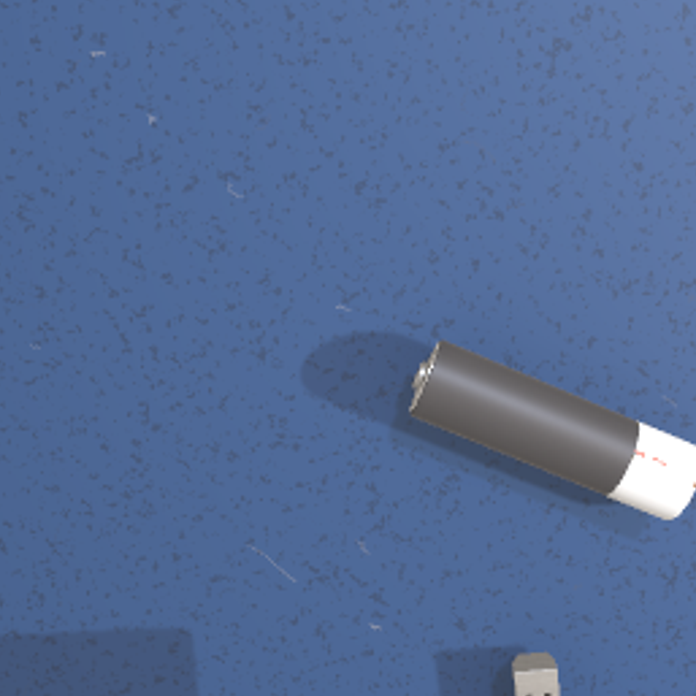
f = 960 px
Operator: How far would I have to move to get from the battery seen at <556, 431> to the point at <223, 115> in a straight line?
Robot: The battery seen at <556, 431> and the point at <223, 115> sit about 7.7 cm from each other.
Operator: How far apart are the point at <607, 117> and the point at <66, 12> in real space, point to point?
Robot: The vector from the point at <607, 117> to the point at <66, 12> has a length of 9.1 cm.
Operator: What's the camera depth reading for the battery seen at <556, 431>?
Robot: The camera depth at the battery seen at <556, 431> is 15.8 cm.
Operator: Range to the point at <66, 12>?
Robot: From where the picture was taken, the point at <66, 12> is about 16.9 cm away.
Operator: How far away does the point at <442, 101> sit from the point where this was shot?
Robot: Looking through the camera, the point at <442, 101> is about 16.6 cm away.
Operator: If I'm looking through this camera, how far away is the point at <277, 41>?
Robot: The range from the camera to the point at <277, 41> is 16.7 cm.
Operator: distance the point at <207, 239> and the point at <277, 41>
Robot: The point at <207, 239> and the point at <277, 41> sit about 3.5 cm from each other.
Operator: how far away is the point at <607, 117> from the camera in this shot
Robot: The point at <607, 117> sits 16.4 cm from the camera.
